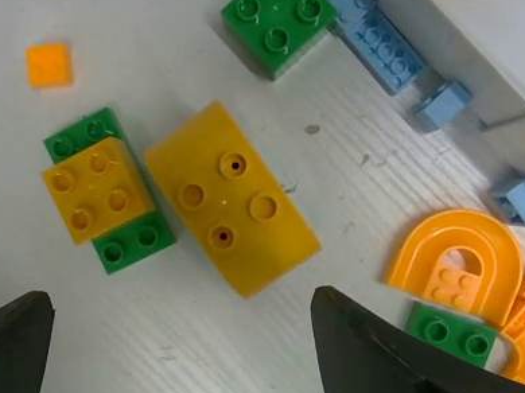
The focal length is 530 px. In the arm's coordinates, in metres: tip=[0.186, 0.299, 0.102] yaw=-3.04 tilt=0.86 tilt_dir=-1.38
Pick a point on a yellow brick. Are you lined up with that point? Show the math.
Yellow brick: at (213, 176)
Where the gripper would land if it went straight down: (207, 272)
Offset right in the picture ~ 0.008 m
Offset up in the picture ~ 0.035 m
Picture right, in the arm's axes = (cos(yaw), sin(yaw)) = (cos(-3.04), sin(-3.04)) = (-0.995, -0.101)
Picture up, in the arm's axes = (-sin(yaw), cos(yaw)) = (0.101, -0.995)
Move = offset right * picture right + offset up * picture up = 0.008 * (-0.995, -0.101) + 0.035 * (0.101, -0.995) = (-0.004, -0.036) m
Target = tip + move = (0.186, 0.299) + (-0.004, -0.036) = (0.182, 0.263) m
Distance to move = sqrt((-0.004)**2 + (-0.036)**2) = 0.036 m
Lined up (within 0.02 m)? 0.036 >= 0.02, so no
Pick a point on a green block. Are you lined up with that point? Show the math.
Green block: at (279, 15)
Where the gripper would land if it went straight down: (207, 272)
Offset right in the picture ~ 0.030 m
Offset up in the picture ~ 0.097 m
Picture right, in the arm's axes = (cos(yaw), sin(yaw)) = (cos(-3.04), sin(-3.04)) = (-0.995, -0.101)
Picture up, in the arm's axes = (-sin(yaw), cos(yaw)) = (0.101, -0.995)
Move = offset right * picture right + offset up * picture up = 0.030 * (-0.995, -0.101) + 0.097 * (0.101, -0.995) = (-0.020, -0.100) m
Target = tip + move = (0.186, 0.299) + (-0.020, -0.100) = (0.166, 0.199) m
Distance to move = sqrt((-0.020)**2 + (-0.100)**2) = 0.102 m
Lined up (within 0.02 m)? 0.102 >= 0.02, so no
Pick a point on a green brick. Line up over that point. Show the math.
Green brick: at (147, 234)
Where the gripper would land if it went straight down: (207, 272)
Offset right in the picture ~ -0.023 m
Offset up in the picture ~ 0.016 m
Picture right, in the arm's axes = (cos(yaw), sin(yaw)) = (cos(-3.04), sin(-3.04)) = (-0.995, -0.101)
Picture up, in the arm's axes = (-sin(yaw), cos(yaw)) = (0.101, -0.995)
Move = offset right * picture right + offset up * picture up = -0.023 * (-0.995, -0.101) + 0.016 * (0.101, -0.995) = (0.025, -0.014) m
Target = tip + move = (0.186, 0.299) + (0.025, -0.014) = (0.211, 0.285) m
Distance to move = sqrt(0.025**2 + (-0.014)**2) = 0.029 m
Lined up to begin with (within 0.02 m)? 0.029 >= 0.02, so no
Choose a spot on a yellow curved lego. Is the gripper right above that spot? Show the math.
Yellow curved lego: at (485, 288)
Where the gripper would land if it went straight down: (207, 272)
Offset right in the picture ~ 0.110 m
Offset up in the picture ~ -0.007 m
Picture right, in the arm's axes = (cos(yaw), sin(yaw)) = (cos(-3.04), sin(-3.04)) = (-0.995, -0.101)
Picture up, in the arm's axes = (-sin(yaw), cos(yaw)) = (0.101, -0.995)
Move = offset right * picture right + offset up * picture up = 0.110 * (-0.995, -0.101) + (-0.007) * (0.101, -0.995) = (-0.110, -0.004) m
Target = tip + move = (0.186, 0.299) + (-0.110, -0.004) = (0.076, 0.295) m
Distance to move = sqrt((-0.110)**2 + (-0.004)**2) = 0.110 m
Lined up (within 0.02 m)? 0.110 >= 0.02, so no
